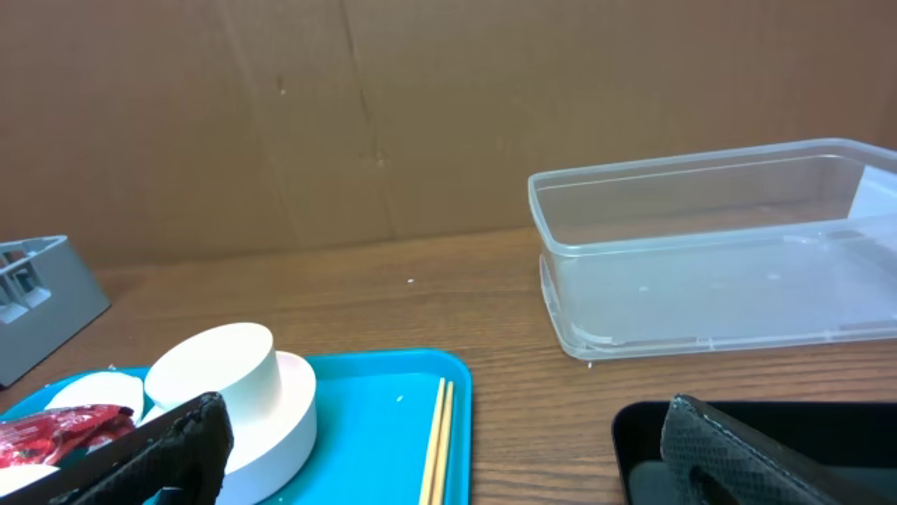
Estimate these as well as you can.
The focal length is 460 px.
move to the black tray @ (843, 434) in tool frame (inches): 8.6 right, 4.9 down, 4.5 forward
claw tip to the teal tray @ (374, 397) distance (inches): 11.3
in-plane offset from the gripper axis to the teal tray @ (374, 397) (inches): 2.3 left, 7.4 down
